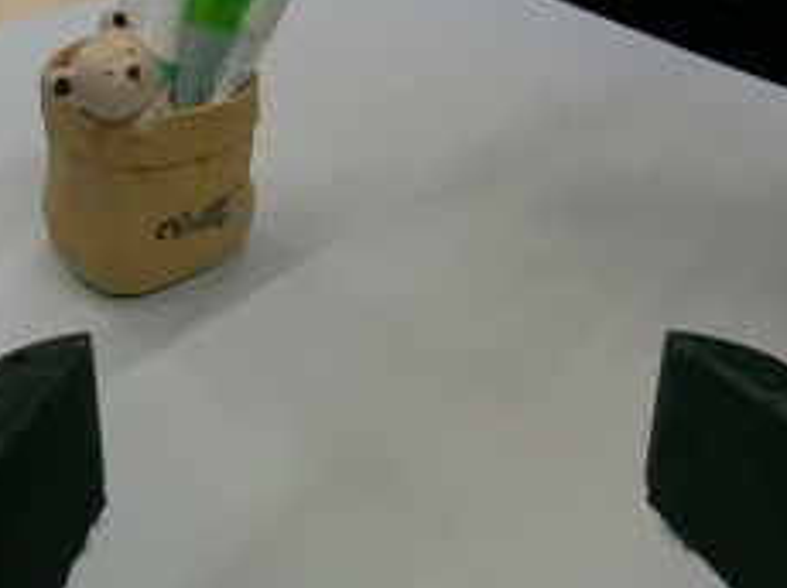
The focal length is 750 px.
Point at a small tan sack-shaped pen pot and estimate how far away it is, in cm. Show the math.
Position in the image: (148, 196)
Endpoints: (47, 199), (248, 180)
Span in pixels = sqrt((248 - 47)^2 + (199 - 180)^2) = 202 px
Physical span: about 7.5 cm
Depth = focal length * physical span / span in pixels = 750 * 7.5 / 202 = 27.8 cm
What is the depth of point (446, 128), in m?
0.414
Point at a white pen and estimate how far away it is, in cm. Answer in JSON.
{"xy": [261, 32], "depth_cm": 25.8}
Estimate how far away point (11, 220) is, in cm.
31.8
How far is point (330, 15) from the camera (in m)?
0.503
